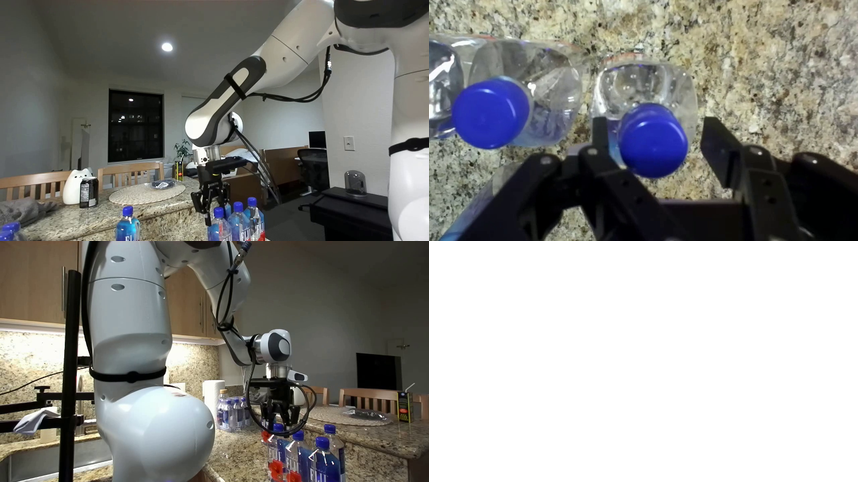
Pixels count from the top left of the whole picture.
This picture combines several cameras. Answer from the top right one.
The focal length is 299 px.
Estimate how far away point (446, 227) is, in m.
0.35
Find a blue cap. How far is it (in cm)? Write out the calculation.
Position in the image: (653, 141)
Edges: (623, 159), (679, 124)
Size in the image = sqrt((679 - 623)**2 + (159 - 124)**2) = 66 px
True size ~ 2.8 cm
Depth = focal length * true size / size in the image = 299 * 2.8 / 66 = 12.7 cm
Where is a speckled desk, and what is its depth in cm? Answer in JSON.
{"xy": [769, 42], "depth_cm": 29.0}
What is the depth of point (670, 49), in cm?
29.5
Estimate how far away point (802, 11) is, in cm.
28.3
